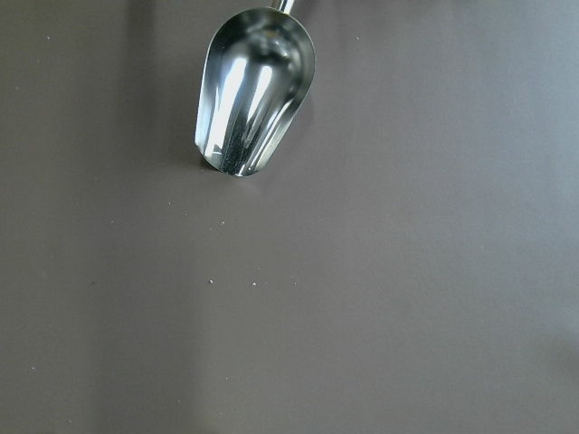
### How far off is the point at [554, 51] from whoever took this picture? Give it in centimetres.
~42.9 cm.

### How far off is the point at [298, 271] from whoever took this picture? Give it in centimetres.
~39.0 cm.

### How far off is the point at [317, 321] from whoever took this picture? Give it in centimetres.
~38.6 cm.

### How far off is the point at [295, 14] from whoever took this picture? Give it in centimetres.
~41.7 cm.

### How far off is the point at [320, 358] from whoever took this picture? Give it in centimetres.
~38.2 cm.

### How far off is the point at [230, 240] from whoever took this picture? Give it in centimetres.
~39.0 cm.

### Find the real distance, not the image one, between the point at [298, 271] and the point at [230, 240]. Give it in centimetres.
~7.1 cm.

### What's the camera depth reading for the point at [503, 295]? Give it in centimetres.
~39.8 cm.

